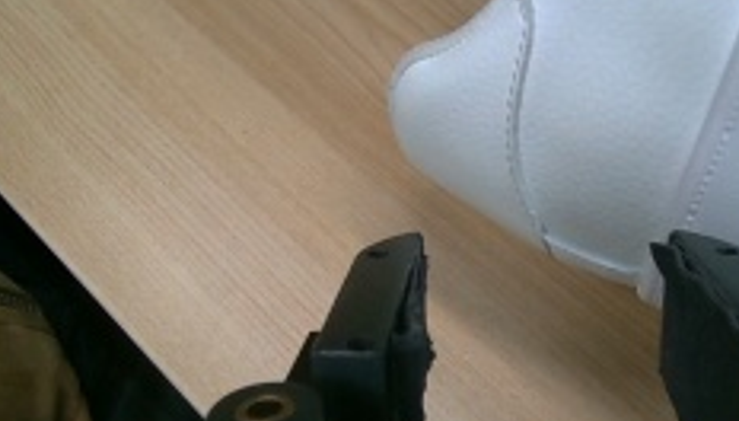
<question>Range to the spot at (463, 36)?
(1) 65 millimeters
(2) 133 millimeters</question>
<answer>2</answer>
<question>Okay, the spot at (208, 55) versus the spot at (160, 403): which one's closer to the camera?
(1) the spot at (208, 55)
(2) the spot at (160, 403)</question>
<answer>1</answer>
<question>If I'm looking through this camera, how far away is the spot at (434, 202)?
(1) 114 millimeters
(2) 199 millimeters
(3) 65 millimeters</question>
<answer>2</answer>
